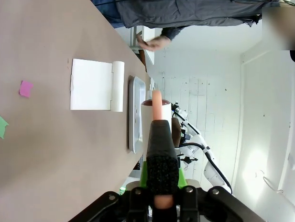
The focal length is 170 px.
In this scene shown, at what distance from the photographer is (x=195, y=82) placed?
370.9 centimetres

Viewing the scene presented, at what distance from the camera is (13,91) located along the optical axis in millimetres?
177

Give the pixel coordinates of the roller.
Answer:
(155,116)

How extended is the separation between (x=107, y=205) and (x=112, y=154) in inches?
19.32

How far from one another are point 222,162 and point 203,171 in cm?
52.8

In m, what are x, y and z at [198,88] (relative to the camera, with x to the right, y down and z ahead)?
(1.117, -0.509, 3.703)

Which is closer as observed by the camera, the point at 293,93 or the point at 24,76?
the point at 24,76

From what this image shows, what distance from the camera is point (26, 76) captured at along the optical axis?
19.9 cm

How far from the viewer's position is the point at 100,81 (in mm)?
347

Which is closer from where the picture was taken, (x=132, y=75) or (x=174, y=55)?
(x=132, y=75)

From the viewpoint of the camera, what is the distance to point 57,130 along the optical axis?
279 millimetres

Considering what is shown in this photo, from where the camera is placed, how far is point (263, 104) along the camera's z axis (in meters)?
2.61

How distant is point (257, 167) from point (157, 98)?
3.28m

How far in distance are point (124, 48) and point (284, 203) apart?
104.17 inches

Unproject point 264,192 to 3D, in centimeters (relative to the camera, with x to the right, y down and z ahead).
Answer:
(194.1, 134.1, 219.6)

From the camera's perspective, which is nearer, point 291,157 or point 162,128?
point 162,128

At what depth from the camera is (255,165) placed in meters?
2.67

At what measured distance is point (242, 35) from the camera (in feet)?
8.61
